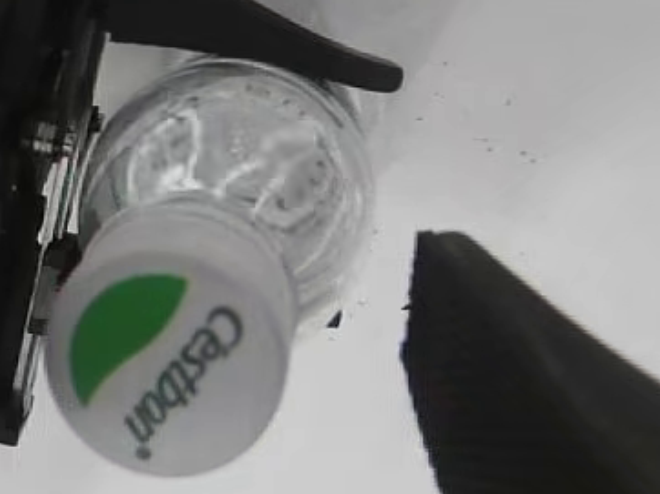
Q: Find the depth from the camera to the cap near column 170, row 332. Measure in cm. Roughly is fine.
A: around 11 cm
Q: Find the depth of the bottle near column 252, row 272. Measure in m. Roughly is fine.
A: around 0.11 m
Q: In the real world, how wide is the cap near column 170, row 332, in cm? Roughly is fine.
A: around 3 cm
